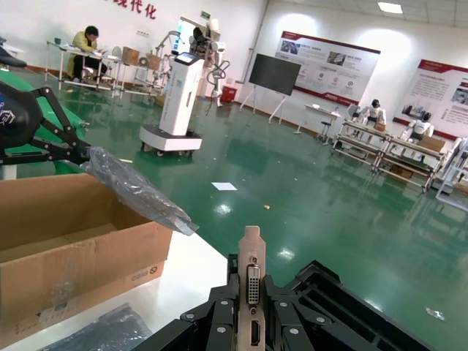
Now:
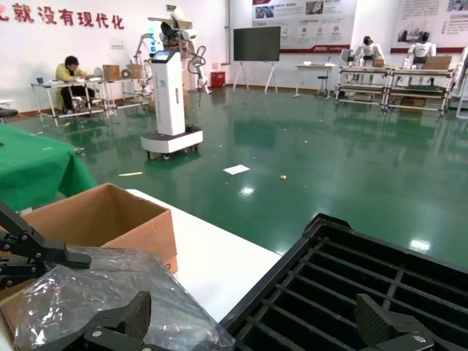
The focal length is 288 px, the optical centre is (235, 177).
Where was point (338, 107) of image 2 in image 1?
[332, 156]
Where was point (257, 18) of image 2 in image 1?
[281, 50]
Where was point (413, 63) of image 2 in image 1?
[410, 137]
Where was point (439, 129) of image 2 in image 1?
[418, 204]
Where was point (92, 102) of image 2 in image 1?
[102, 77]
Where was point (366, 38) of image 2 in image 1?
[375, 101]
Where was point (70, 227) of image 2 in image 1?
[68, 203]
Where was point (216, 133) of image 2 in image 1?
[213, 145]
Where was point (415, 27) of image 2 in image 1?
[420, 105]
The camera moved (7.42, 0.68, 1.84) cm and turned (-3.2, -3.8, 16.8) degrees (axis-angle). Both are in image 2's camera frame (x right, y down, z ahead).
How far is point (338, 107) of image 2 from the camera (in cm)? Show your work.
In image 1: (332, 156)
Lens distortion: small
With the camera's turn undone = (332, 156) rotated by (3.2, 3.8, -16.8) degrees = (341, 108)
Disparity in x = 341 − 338 = 3 px, too small to triangulate
Depth by eye ≈ 577.8 cm
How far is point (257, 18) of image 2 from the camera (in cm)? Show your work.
In image 1: (281, 50)
Lens distortion: small
With the camera's turn undone = (281, 50) rotated by (3.2, 3.8, -16.8) degrees = (259, 18)
Disparity in x = 259 − 257 = 2 px, too small to triangulate
Depth by eye ≈ 684.8 cm
